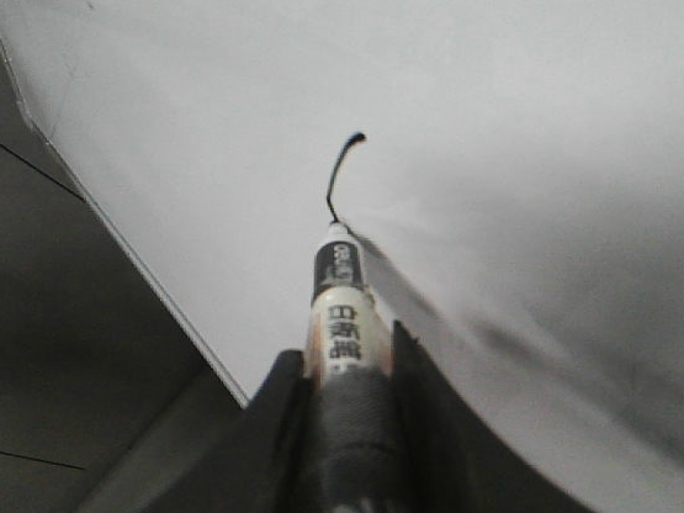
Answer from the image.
farther item, the point at 542,504 vs the point at 593,445:
point at 593,445
range to the point at 346,365 (inches):
4.1
depth at the point at 301,480 (inches):
2.9
sensor-to-point at 604,434 distance (inches):
5.7
